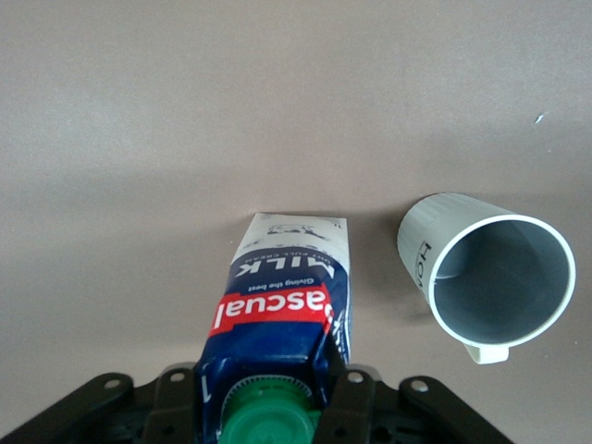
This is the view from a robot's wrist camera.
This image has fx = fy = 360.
- whats closer to the camera the milk carton at pixel 288,278 or point 395,247
= milk carton at pixel 288,278
- Estimate, in the real 3D scene, the distance from point 270,287 to point 323,298. (in millimeters)
= 23
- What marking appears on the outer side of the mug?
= Dark lettering is printed on the outer side of the mug.
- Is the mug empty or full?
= It appears empty.
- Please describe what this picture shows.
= A black gripper is positioned around a blue and white milk carton with a green cap, beside a white mug on a plain beige-grey surface.
- I want to know how far point 99,222 is from the camera. (in millimeters)
= 306
- I'm wondering how far point 462,107 is from the milk carton at pixel 288,278. (in millimeters)
= 205
